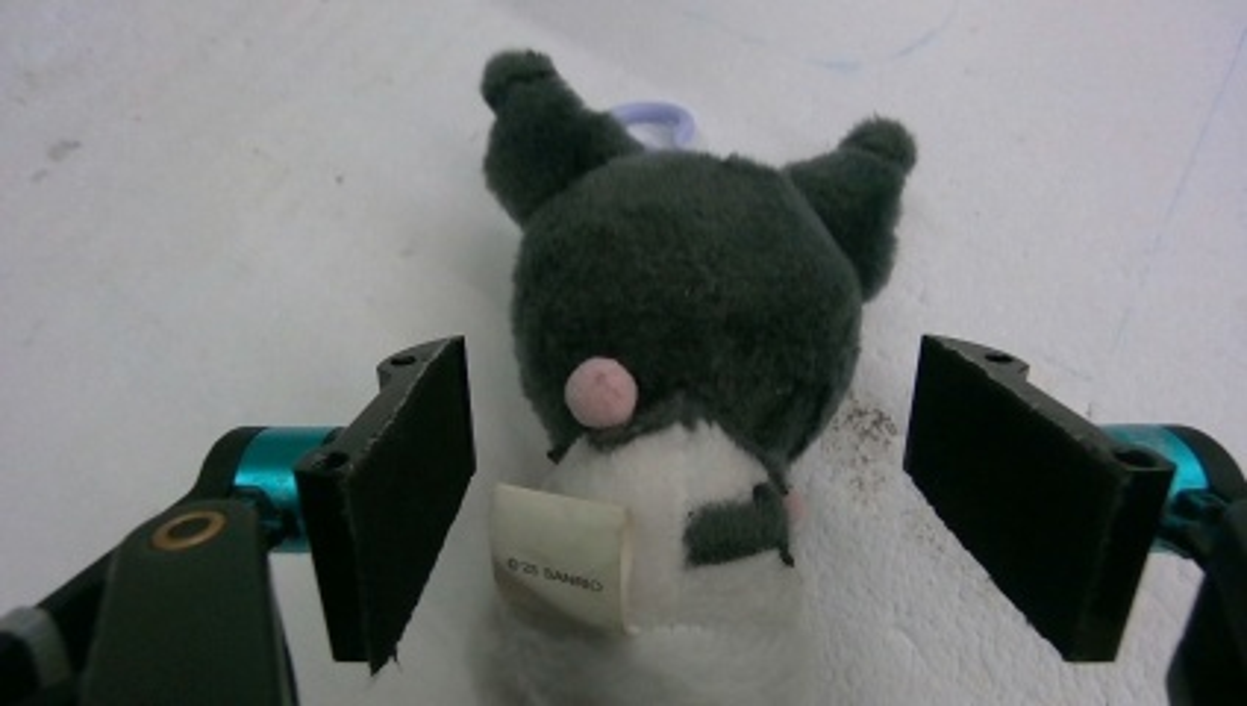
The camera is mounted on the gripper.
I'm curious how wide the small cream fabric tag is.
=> 0.016m
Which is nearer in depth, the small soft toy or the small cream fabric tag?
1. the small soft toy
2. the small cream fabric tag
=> 2
